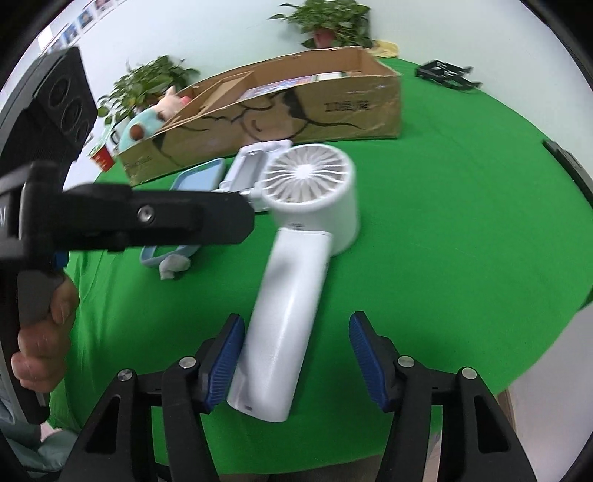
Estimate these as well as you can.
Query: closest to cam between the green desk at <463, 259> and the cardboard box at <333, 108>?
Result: Looks like the green desk.
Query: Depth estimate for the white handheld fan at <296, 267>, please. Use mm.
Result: About 112 millimeters from the camera.
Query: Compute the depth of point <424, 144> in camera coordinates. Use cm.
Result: I'd estimate 19.4 centimeters.
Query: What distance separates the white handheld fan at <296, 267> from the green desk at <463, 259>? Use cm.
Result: 11.1 centimeters
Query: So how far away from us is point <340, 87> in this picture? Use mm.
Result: 165 millimeters.
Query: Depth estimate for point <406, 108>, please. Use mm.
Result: 250 millimeters or so.
